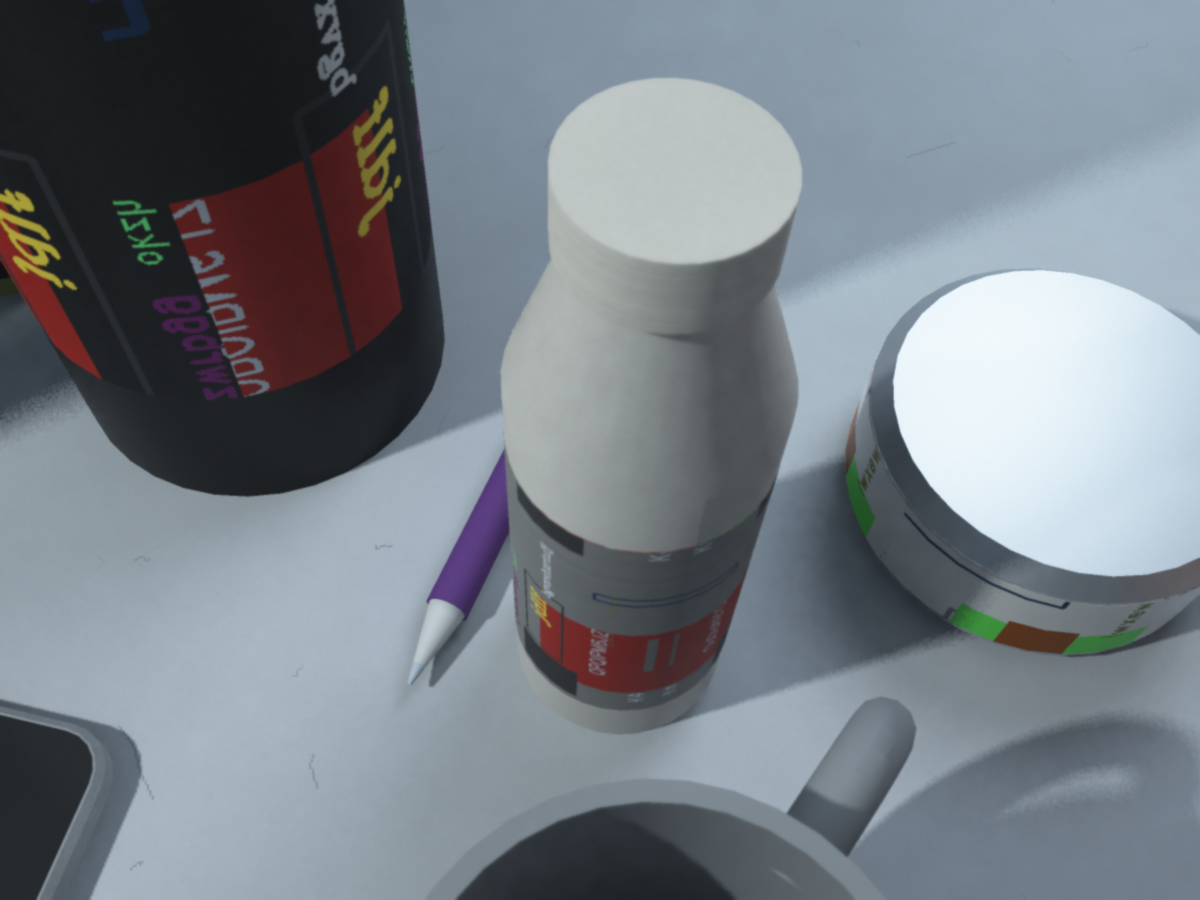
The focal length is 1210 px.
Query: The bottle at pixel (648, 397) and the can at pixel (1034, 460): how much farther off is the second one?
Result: Approx. 9.3 centimeters.
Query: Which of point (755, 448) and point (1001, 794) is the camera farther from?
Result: Point (1001, 794).
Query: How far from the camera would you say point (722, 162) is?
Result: Approx. 14.3 centimeters.
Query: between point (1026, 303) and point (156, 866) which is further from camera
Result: Point (1026, 303).
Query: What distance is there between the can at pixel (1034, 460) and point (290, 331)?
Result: Approx. 15.2 centimeters.
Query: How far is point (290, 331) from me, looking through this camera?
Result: Approx. 23.3 centimeters.
